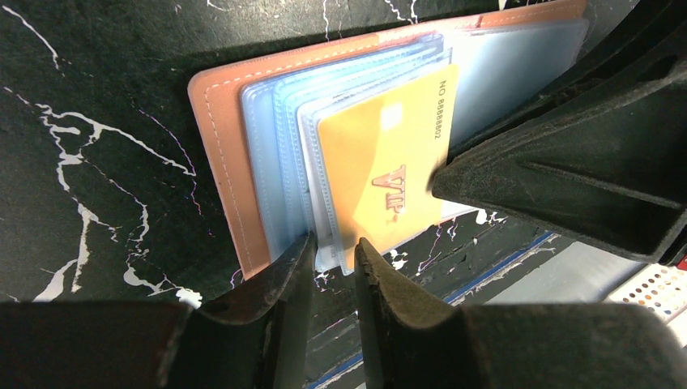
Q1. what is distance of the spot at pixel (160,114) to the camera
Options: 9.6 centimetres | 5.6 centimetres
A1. 9.6 centimetres

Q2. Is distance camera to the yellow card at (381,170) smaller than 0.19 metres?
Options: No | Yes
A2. Yes

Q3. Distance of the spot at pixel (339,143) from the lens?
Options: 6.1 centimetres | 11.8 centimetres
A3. 11.8 centimetres

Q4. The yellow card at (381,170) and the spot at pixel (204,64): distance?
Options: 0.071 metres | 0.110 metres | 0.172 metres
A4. 0.071 metres

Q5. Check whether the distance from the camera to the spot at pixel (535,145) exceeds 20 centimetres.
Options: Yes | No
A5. No

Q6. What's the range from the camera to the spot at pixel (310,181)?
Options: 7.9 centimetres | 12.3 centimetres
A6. 12.3 centimetres

